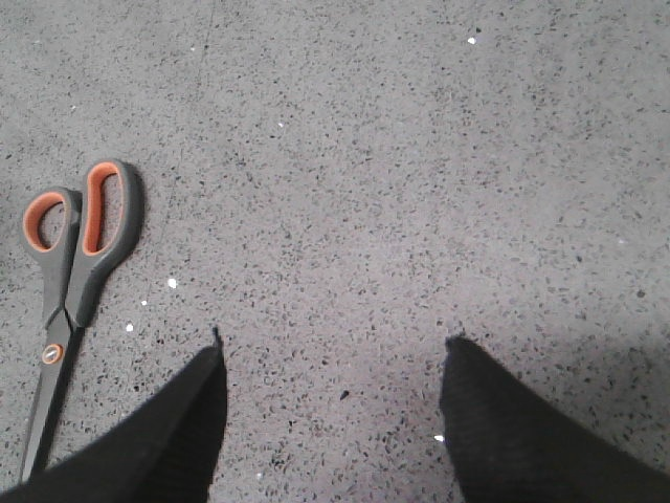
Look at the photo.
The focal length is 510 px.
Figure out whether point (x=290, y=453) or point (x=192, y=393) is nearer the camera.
The nearer one is point (x=192, y=393).
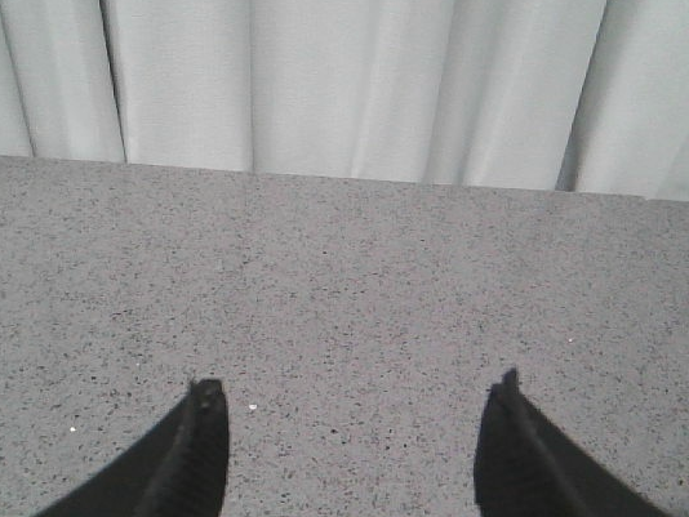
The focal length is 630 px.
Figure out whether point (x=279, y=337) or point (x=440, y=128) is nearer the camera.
The nearer one is point (x=279, y=337).
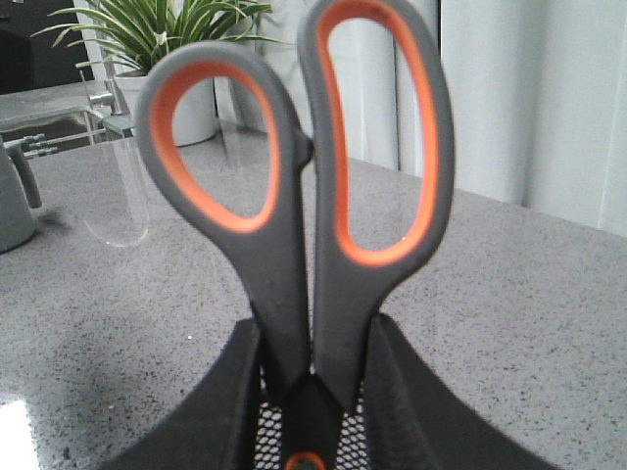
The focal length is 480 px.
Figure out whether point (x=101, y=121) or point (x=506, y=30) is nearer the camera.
The nearer one is point (x=506, y=30).
